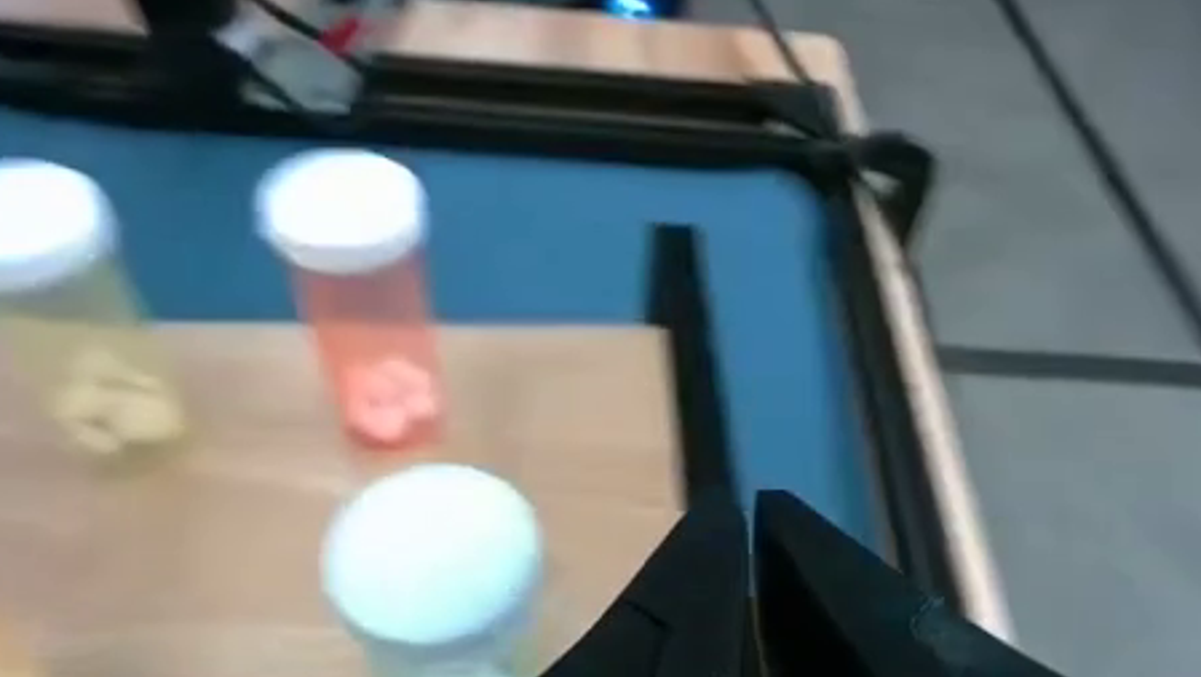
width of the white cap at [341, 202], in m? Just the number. 0.028
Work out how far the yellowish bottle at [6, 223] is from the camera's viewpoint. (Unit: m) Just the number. 0.143
